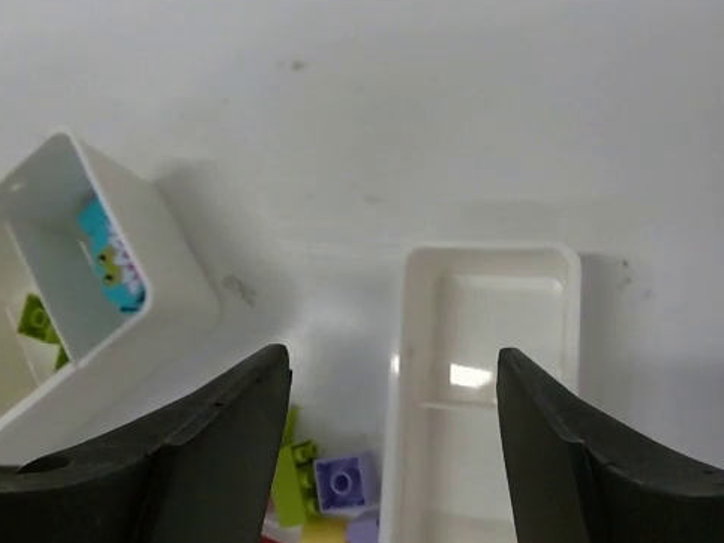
What's the camera's distance to point (627,185) in centimeters?
=> 34.2
What's the camera's distance to point (180,66) in centimeters?
=> 47.3
How far from the camera would you say point (147,504) is in centimeters?
=> 7.5
Does point (640,77) lie beyond 22 cm of the camera? Answer yes or no.
=> Yes.
distance from camera to point (83,306) in centimeters?
=> 42.7
Is point (409,357) in excess of 70 cm from the lens? Answer yes or no.
=> No.
Are the camera and point (194,378) separated by more than 34 cm? Answer yes or no.
=> Yes.
